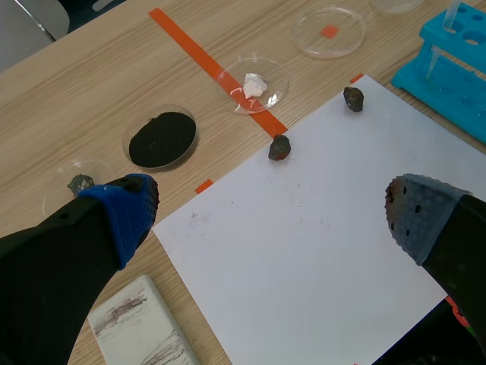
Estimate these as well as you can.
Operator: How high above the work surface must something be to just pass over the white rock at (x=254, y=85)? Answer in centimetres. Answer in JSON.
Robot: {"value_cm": 1.6}
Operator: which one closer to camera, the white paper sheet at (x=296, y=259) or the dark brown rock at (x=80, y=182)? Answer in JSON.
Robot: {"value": "white paper sheet"}
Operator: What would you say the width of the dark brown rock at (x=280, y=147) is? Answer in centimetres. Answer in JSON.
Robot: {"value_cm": 2.0}
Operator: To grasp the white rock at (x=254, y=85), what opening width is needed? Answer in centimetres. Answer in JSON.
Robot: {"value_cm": 2.7}
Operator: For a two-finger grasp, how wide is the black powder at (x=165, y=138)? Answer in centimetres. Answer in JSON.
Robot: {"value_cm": 8.3}
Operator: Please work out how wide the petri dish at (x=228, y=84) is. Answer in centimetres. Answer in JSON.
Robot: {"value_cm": 9.2}
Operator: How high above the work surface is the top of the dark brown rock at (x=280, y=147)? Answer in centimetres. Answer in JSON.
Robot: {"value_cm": 2.1}
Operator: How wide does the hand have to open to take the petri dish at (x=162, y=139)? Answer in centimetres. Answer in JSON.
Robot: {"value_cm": 9.0}
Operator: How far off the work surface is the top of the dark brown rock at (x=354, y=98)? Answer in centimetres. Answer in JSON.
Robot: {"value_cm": 2.0}
